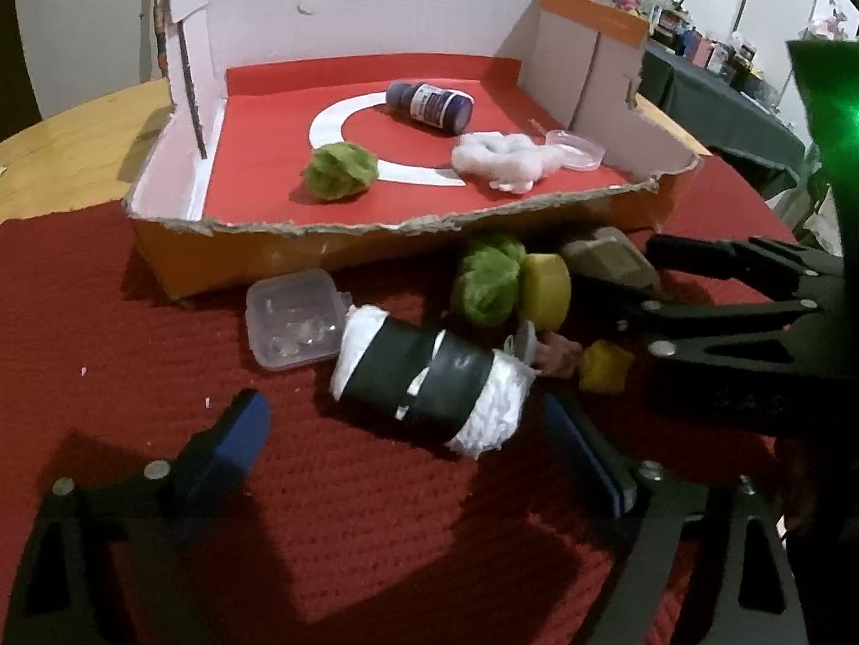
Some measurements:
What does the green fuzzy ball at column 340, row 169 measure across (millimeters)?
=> 34 millimeters, roughly.
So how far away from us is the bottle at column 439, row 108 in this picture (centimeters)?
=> About 22.2 centimeters.
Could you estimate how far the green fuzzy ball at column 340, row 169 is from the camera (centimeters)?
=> Roughly 15.7 centimeters.
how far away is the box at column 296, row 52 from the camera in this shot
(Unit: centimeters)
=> Approximately 24.3 centimeters.
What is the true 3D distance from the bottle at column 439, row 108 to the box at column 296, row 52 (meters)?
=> Approximately 0.128 meters.
